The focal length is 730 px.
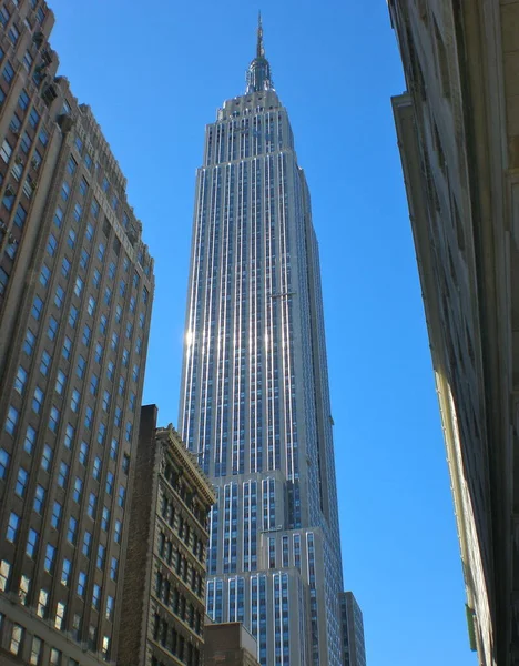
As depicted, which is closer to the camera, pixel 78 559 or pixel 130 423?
pixel 78 559

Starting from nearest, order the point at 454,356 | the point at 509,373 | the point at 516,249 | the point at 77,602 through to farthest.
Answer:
1. the point at 516,249
2. the point at 509,373
3. the point at 454,356
4. the point at 77,602

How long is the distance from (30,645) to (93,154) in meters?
43.2

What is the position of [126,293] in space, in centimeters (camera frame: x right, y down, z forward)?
(-1251, -372, 6925)

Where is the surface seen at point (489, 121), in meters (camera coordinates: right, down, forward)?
(4.24, -3.89, 13.52)

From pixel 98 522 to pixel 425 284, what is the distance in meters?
30.4

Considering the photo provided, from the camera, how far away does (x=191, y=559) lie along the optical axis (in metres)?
69.5

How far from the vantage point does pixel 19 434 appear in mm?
46844

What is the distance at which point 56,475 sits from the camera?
50031 mm

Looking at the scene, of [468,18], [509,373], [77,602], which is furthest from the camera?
[77,602]

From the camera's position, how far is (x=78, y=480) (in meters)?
53.2

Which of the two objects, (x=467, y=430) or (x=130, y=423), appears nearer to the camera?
(x=467, y=430)

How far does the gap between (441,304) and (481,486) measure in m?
8.91

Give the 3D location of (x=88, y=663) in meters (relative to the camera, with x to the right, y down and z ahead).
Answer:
(-11.29, 21.74, 48.34)

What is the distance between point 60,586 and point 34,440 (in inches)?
378

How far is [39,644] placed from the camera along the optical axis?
4341 centimetres

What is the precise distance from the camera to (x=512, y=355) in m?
18.2

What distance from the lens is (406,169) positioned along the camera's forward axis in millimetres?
34625

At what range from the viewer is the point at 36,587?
44594 mm

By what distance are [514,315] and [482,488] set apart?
17167 mm

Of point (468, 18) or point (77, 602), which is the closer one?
point (468, 18)

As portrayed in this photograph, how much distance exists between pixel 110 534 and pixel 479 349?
43.1 meters

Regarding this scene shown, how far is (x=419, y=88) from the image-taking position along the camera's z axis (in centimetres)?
2469
